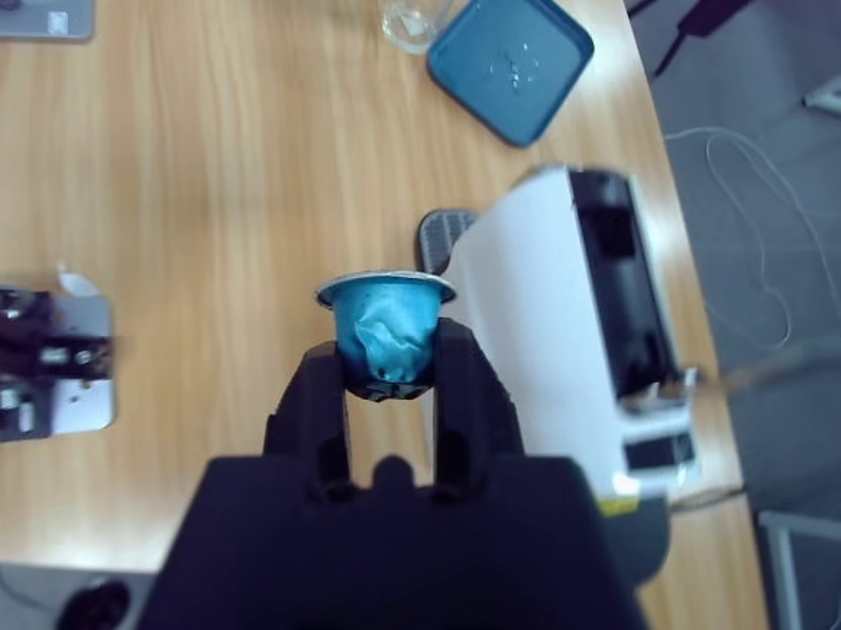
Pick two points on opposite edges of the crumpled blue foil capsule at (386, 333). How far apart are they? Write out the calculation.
True size: about 3.1 cm
Endpoints: (384, 273), (390, 398)
Size in pixels = sqrt((390 - 384)^2 + (398 - 273)^2) = 125 px
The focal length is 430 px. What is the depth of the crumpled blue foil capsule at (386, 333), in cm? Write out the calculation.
Distance from the camera = focal length * true size / size in pixels = 430 * 3.1 / 125 = 10.7 cm
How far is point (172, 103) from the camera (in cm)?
41.3
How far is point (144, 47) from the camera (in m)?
0.414
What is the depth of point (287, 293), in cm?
41.4
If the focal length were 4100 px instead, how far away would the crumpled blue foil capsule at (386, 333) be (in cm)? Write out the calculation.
Distance from the camera = focal length * true size / size in pixels = 4100 * 3.1 / 125 = 101.7 cm
